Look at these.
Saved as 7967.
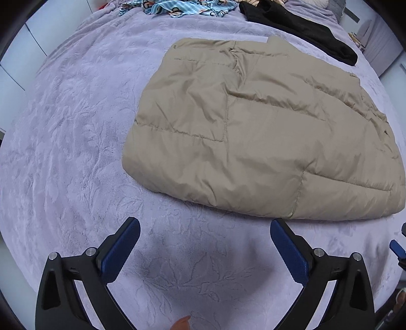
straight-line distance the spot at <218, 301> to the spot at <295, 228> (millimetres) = 131
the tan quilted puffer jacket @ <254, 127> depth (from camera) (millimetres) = 143
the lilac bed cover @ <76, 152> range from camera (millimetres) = 185
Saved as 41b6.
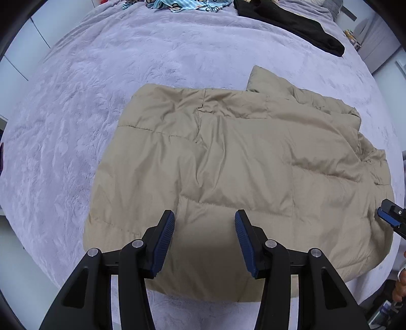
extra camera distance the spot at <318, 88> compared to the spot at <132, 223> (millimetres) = 123
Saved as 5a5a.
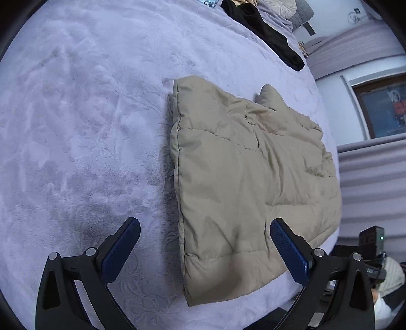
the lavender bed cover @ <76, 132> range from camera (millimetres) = 117
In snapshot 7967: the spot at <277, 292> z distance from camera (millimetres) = 141
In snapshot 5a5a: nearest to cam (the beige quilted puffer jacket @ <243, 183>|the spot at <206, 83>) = beige quilted puffer jacket @ <243, 183>
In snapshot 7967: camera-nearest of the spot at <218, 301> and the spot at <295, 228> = spot at <218, 301>
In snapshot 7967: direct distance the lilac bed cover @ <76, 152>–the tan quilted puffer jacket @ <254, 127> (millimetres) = 255
